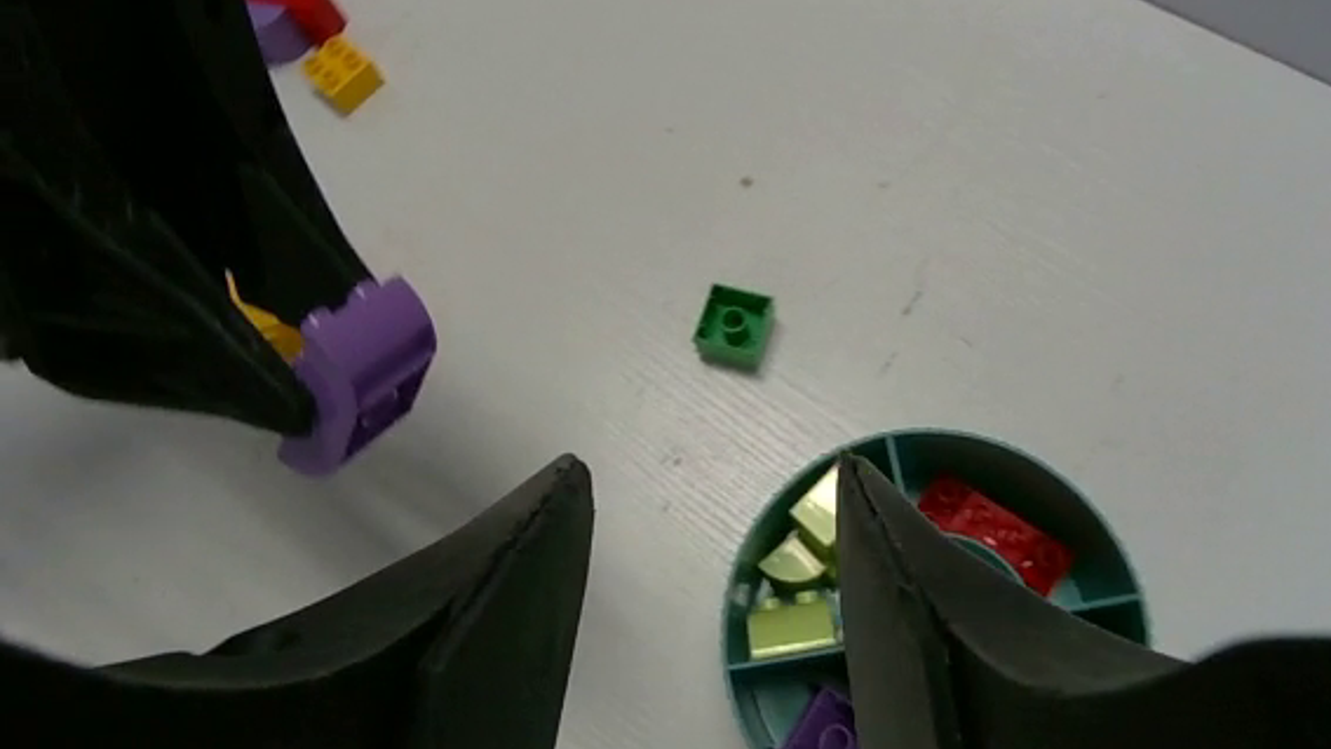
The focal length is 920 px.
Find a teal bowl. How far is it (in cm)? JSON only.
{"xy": [775, 691], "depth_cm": 37.5}
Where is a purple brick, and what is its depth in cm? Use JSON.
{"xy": [285, 43], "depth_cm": 54.3}
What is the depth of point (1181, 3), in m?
0.505
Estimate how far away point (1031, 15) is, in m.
0.520
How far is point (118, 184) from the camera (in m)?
0.229
